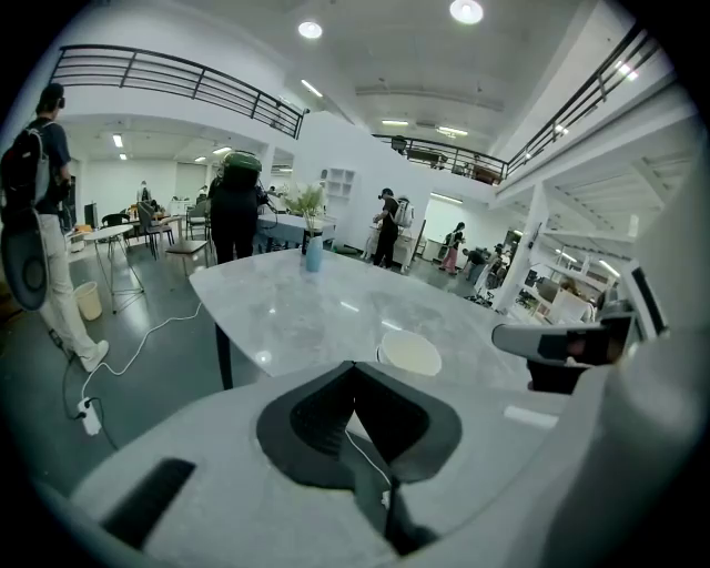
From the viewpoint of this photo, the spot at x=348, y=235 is 3.95 metres away.
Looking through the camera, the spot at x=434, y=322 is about 0.45 metres away.
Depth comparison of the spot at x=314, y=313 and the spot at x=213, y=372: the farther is the spot at x=213, y=372.
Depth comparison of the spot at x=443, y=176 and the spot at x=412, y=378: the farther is the spot at x=443, y=176.
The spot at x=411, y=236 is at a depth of 3.29 metres.
